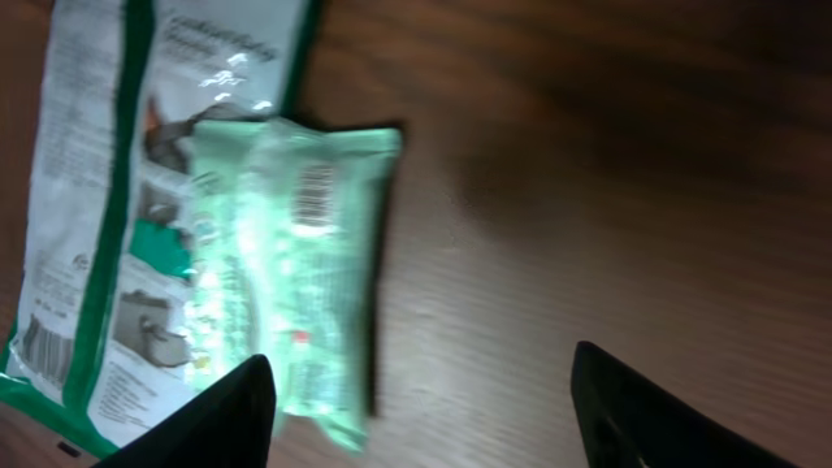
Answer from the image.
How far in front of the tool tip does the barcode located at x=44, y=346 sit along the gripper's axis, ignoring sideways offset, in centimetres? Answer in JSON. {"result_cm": 10.7}
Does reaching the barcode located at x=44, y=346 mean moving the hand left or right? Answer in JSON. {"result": "left"}
